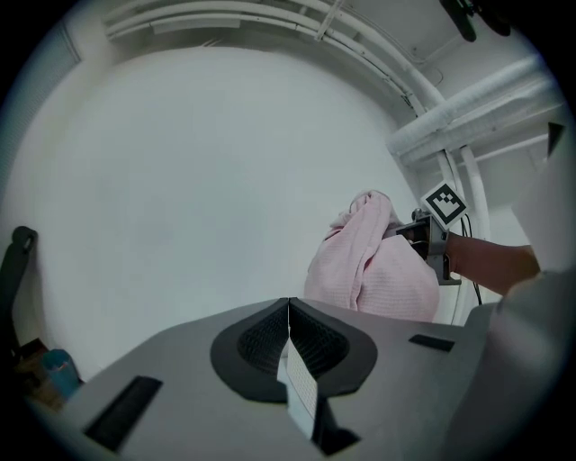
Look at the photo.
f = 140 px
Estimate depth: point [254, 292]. Point [254, 292] sits about 425 millimeters away.
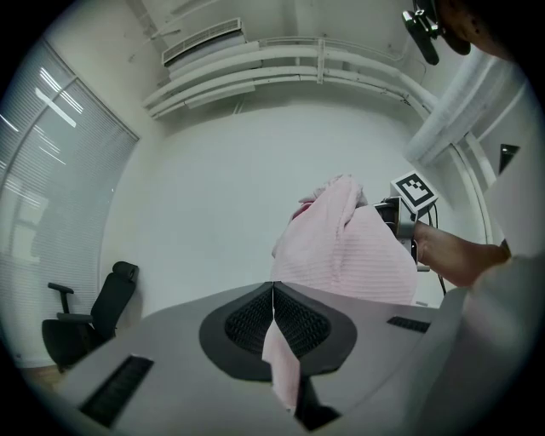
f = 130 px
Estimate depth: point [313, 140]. Point [313, 140] sits about 869 millimeters away.
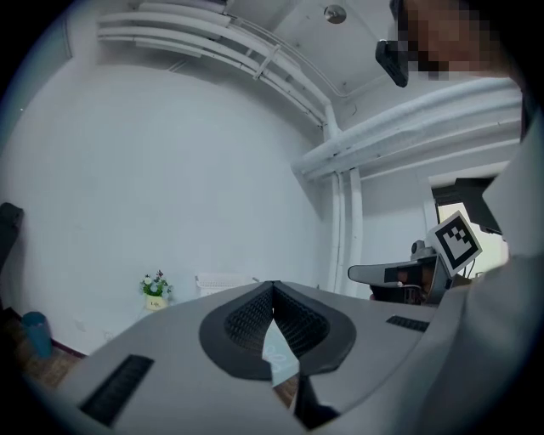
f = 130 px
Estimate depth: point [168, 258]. Point [168, 258] sits about 633 millimeters away.
